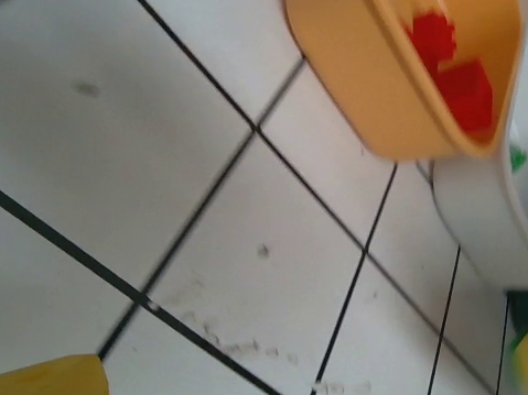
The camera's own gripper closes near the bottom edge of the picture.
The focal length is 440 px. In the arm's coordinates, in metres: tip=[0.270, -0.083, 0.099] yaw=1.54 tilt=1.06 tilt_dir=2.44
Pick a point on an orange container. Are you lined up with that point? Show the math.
Orange container: at (352, 2)
Where the gripper would land if lowered vertically: (128, 366)
Gap right in the picture ≈ 0.063 m
Gap up in the picture ≈ 0.167 m
Picture right, in the arm's axes = (cos(yaw), sin(yaw)) = (cos(1.54), sin(1.54)) = (0.031, 1.000)
Picture up, in the arm's axes = (-sin(yaw), cos(yaw)) = (-1.000, 0.031)
Move = gap right × picture right + gap up × picture up = 0.063 × (0.031, 1.000) + 0.167 × (-1.000, 0.031) = (-0.165, 0.068) m
New position = tip + move = (0.270, -0.083) + (-0.165, 0.068) = (0.105, -0.015) m
Distance to move = √((-0.165)² + 0.068²) = 0.178 m
Lined up (within 0.02 m)? 0.178 ≥ 0.02, so no
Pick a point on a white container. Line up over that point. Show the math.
White container: at (516, 222)
Where the gripper would land if lowered vertically: (128, 366)
Gap right in the picture ≈ 0.226 m
Gap up in the picture ≈ 0.088 m
Picture right, in the arm's axes = (cos(yaw), sin(yaw)) = (cos(1.54), sin(1.54)) = (0.031, 1.000)
Picture up, in the arm's axes = (-sin(yaw), cos(yaw)) = (-1.000, 0.031)
Move = gap right × picture right + gap up × picture up = 0.226 × (0.031, 1.000) + 0.088 × (-1.000, 0.031) = (-0.081, 0.229) m
New position = tip + move = (0.270, -0.083) + (-0.081, 0.229) = (0.189, 0.146) m
Distance to move = √((-0.081)² + 0.229²) = 0.243 m
Lined up already (within 0.02 m)? 0.243 ≥ 0.02, so no
